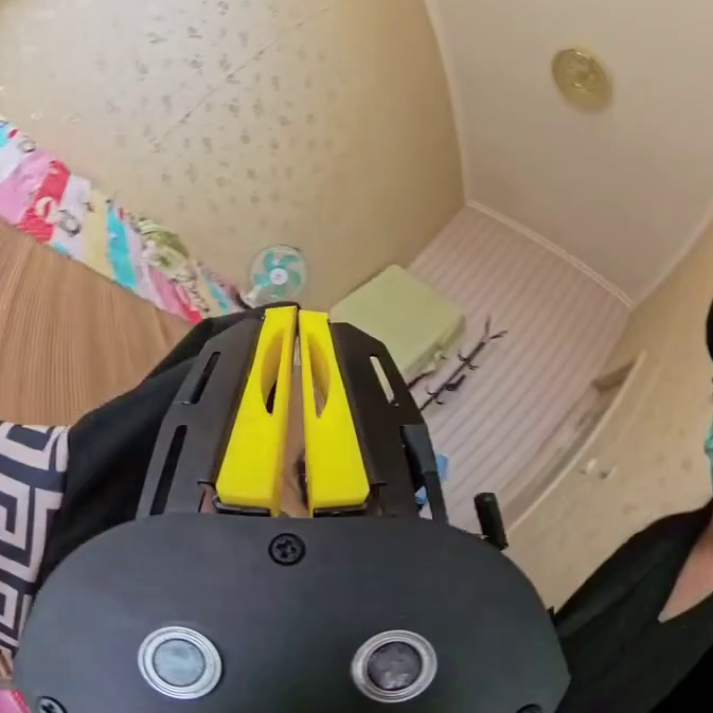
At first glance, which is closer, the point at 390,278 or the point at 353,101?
the point at 353,101

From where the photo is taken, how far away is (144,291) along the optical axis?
79.3 centimetres

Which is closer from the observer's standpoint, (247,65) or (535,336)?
(247,65)

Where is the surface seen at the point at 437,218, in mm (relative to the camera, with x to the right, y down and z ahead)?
(902, -1422, 2936)

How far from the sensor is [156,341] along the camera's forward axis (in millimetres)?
660

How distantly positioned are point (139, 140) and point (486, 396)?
3.153 m

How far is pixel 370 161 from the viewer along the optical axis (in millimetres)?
1877

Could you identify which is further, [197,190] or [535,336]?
[535,336]

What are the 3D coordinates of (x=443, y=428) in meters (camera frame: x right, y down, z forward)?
(0.805, 0.662, 2.699)

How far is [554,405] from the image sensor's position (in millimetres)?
2512

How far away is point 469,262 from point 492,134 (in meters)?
1.326

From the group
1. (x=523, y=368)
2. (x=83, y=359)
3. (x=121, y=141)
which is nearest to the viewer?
(x=83, y=359)

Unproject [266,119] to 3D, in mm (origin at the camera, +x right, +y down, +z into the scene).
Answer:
(-439, -1275, 1231)

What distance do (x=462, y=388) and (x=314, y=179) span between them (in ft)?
7.130

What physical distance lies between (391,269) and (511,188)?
151.4 centimetres

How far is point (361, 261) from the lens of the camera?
261.5 cm

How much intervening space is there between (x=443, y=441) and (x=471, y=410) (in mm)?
378

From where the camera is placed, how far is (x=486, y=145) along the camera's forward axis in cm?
221.5

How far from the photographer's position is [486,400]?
8.788ft

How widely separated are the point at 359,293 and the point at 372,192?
991mm

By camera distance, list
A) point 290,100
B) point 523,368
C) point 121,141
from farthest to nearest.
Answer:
point 523,368
point 290,100
point 121,141

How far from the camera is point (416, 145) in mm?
2034

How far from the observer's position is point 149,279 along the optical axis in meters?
0.884
